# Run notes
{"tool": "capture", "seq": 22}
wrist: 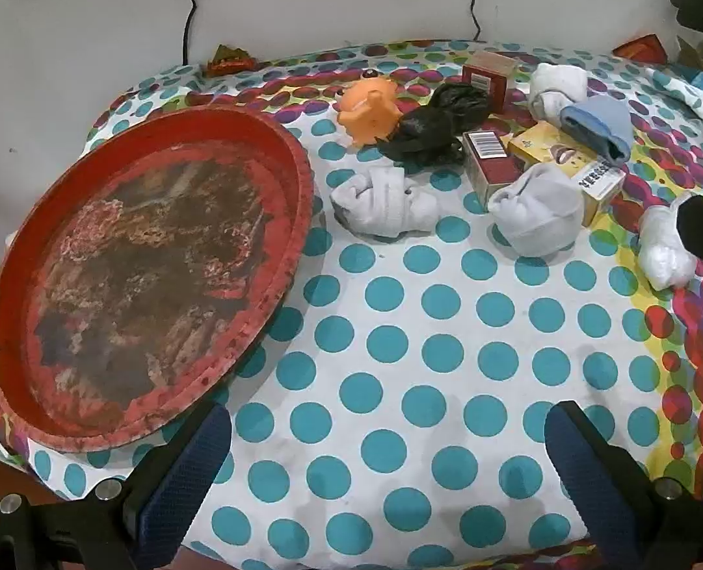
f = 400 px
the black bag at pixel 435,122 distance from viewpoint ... 293 millimetres
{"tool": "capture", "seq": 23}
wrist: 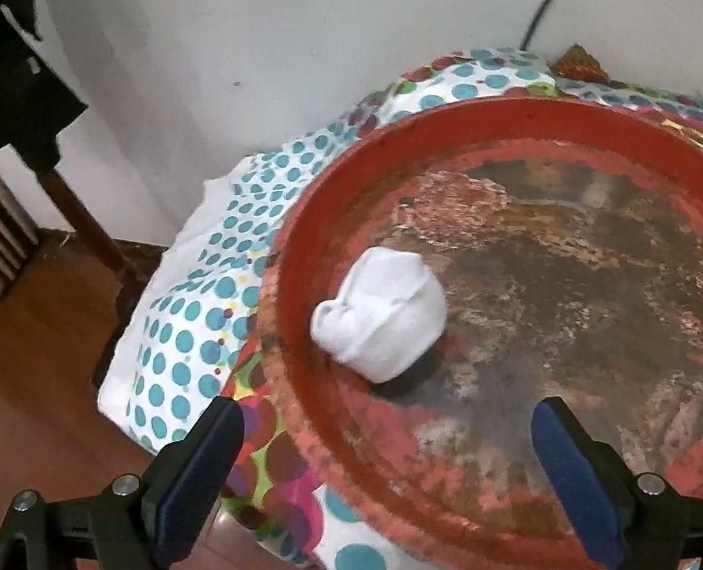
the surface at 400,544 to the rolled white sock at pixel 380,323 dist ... 90 millimetres
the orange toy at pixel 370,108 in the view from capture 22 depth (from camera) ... 295 millimetres
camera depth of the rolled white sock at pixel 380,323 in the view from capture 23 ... 169 millimetres
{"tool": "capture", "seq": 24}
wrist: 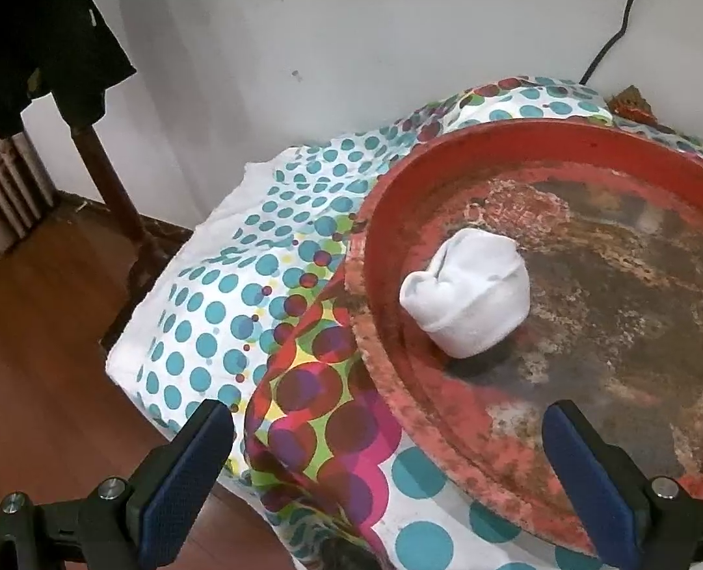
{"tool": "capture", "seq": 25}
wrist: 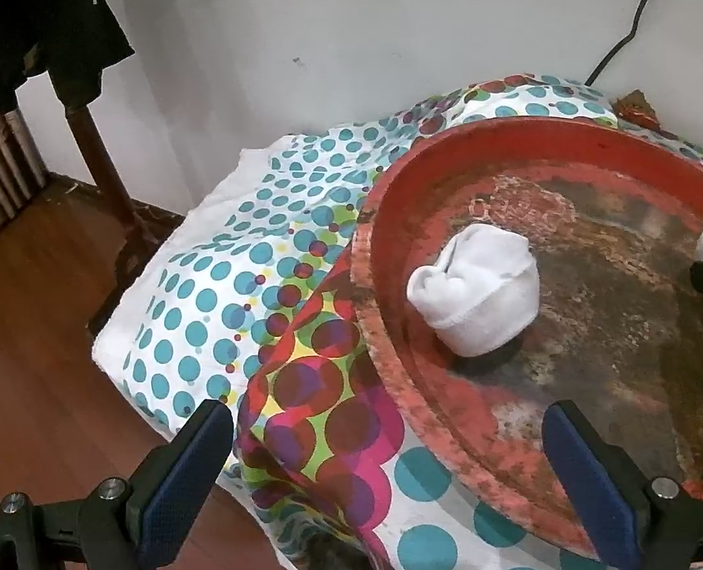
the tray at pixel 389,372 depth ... 145 millimetres
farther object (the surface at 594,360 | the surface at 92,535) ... The surface at 594,360
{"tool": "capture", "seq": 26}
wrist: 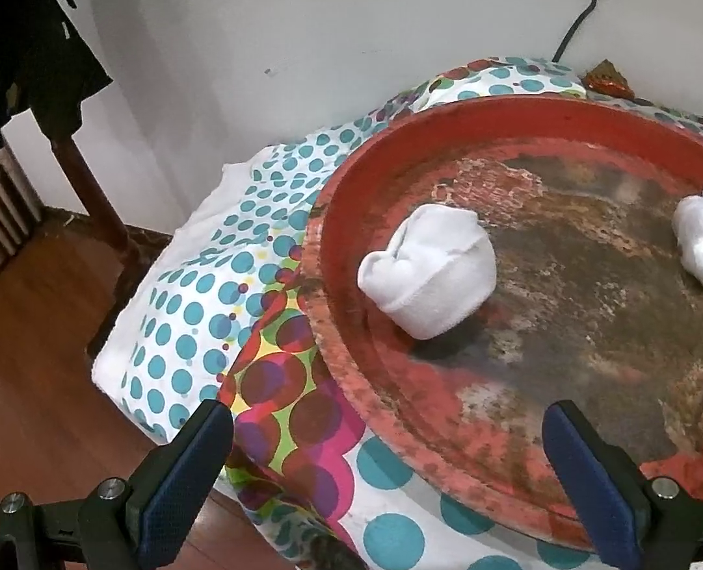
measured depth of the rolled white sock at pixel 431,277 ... 161 millimetres
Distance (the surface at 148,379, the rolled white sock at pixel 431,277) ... 332 millimetres
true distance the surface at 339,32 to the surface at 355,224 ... 406 millimetres
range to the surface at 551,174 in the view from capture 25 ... 288 millimetres
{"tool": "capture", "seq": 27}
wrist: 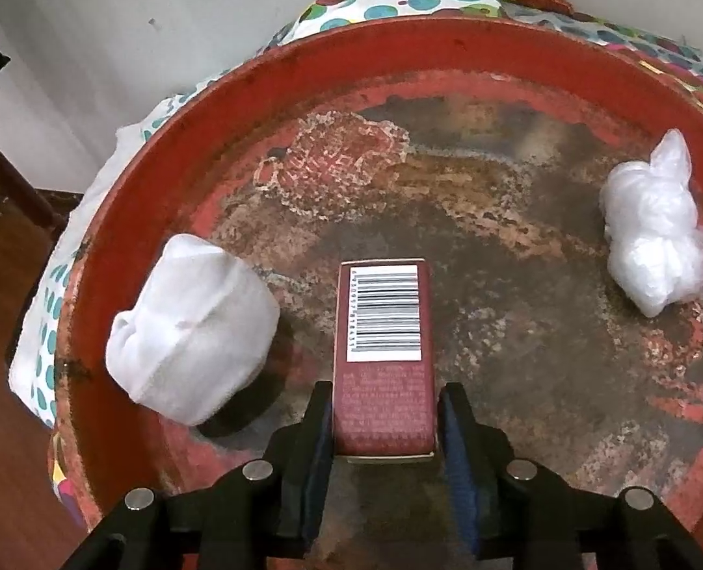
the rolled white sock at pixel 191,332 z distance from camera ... 110 millimetres
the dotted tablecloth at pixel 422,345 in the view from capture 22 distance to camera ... 232 millimetres
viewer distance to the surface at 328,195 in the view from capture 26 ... 217 millimetres
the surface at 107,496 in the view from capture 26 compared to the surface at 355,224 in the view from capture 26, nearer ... The surface at 107,496 in the view from capture 26
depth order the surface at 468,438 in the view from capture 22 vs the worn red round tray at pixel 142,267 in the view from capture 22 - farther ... The worn red round tray at pixel 142,267 in the view from capture 22
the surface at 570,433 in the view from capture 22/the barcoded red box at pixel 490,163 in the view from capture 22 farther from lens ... The barcoded red box at pixel 490,163 in the view from capture 22
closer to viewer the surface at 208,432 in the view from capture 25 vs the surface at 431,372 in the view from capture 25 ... The surface at 208,432 in the view from capture 25
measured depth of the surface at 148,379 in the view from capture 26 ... 366 millimetres
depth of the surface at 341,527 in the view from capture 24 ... 251 millimetres
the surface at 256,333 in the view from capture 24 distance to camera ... 380 millimetres
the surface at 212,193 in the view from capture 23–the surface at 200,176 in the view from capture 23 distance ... 250 millimetres
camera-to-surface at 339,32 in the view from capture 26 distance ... 489 millimetres
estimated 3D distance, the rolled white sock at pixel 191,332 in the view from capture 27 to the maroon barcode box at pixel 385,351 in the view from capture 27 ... 56 millimetres
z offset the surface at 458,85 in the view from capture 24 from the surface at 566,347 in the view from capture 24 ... 296 millimetres
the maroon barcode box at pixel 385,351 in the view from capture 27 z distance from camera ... 111 millimetres
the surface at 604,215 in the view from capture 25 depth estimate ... 251 millimetres
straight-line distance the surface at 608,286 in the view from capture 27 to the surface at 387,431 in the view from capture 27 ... 110 millimetres
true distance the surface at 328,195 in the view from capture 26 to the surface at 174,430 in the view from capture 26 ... 275 millimetres
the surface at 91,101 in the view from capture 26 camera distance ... 882 millimetres
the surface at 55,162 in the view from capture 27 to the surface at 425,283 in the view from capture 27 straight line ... 1321 millimetres
